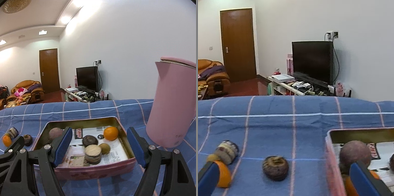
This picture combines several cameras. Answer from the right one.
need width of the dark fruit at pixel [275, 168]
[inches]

I'd say 1.5 in.

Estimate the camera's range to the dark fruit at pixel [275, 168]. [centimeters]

Roughly 20.8 cm from the viewpoint.

